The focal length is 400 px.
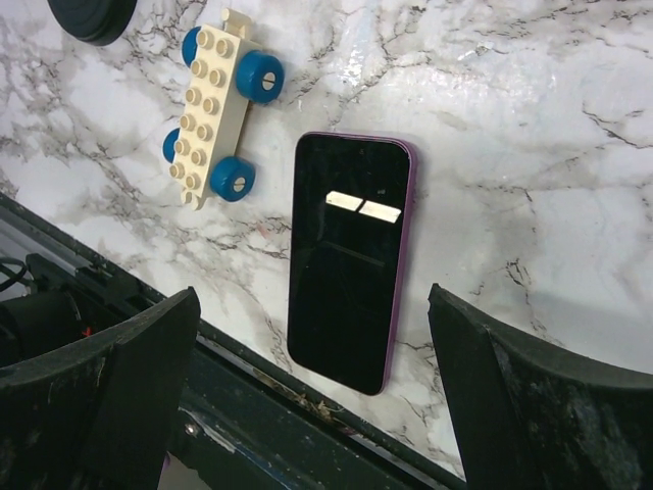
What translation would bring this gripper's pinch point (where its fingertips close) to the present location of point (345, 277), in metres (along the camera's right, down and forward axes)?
(0.015, -0.003, 0.078)

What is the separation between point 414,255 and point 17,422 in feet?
0.583

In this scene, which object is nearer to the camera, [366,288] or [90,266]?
[366,288]

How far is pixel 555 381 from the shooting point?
0.067m

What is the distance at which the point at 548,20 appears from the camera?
162 mm

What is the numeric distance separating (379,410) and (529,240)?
0.438 feet

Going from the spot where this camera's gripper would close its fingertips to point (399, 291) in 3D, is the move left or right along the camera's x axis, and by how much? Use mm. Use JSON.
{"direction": "right", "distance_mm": 44}

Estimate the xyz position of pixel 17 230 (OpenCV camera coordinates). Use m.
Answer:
(-0.374, -0.020, 0.475)

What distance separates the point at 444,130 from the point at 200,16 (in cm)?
18.2

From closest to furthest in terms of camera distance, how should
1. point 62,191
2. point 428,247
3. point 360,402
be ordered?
point 428,247, point 360,402, point 62,191

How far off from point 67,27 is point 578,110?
0.364 m

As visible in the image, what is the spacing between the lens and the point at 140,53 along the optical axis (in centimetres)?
29.7

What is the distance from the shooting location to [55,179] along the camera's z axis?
1.310ft

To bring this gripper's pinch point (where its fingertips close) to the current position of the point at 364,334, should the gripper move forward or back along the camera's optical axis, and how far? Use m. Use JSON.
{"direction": "forward", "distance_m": 0.079}

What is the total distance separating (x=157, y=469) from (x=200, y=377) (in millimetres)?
230

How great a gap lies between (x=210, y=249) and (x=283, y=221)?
0.073 m

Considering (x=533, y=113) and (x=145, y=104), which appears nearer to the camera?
(x=533, y=113)

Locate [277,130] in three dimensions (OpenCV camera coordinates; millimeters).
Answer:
(-32, -71, 244)

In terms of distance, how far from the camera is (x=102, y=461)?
8.8 centimetres

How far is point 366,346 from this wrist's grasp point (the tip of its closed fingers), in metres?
0.092

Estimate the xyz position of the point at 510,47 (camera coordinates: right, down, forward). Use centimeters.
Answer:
(7.8, -8.6, 17.1)

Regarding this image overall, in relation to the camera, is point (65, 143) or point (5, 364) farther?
point (65, 143)

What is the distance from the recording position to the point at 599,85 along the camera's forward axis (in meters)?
0.158

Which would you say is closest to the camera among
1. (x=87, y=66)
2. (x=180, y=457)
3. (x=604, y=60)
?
(x=604, y=60)

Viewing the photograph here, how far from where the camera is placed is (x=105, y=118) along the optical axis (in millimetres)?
335

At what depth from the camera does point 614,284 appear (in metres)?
0.167

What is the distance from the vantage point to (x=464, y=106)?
0.609ft
